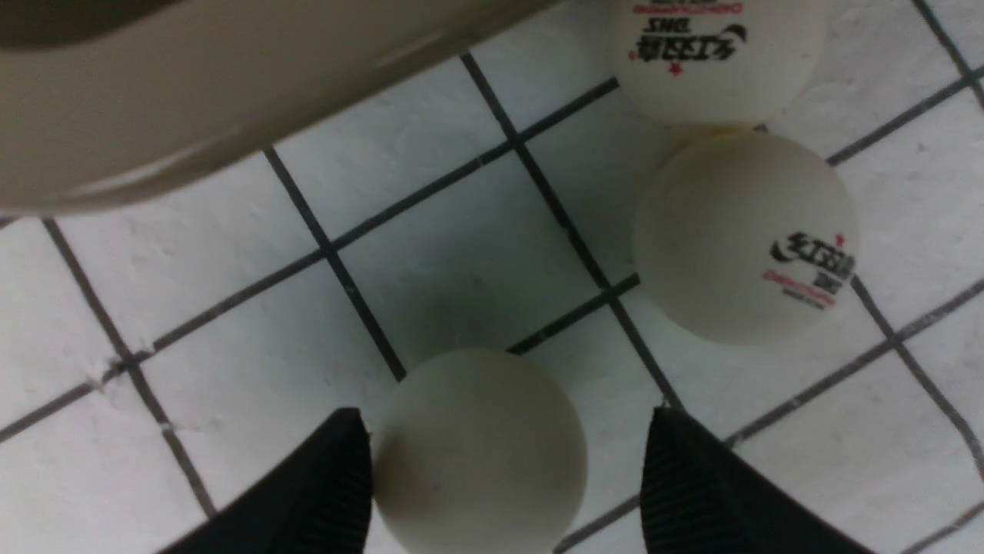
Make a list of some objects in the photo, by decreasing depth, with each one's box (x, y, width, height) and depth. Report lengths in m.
1. white ping pong ball: [613, 0, 216, 126], 0.120 m
2. white ping pong ball: [633, 132, 226, 212], 0.114 m
3. white ping pong ball: [373, 350, 214, 204], 0.110 m
4. beige plastic object: [0, 0, 554, 213], 0.061 m

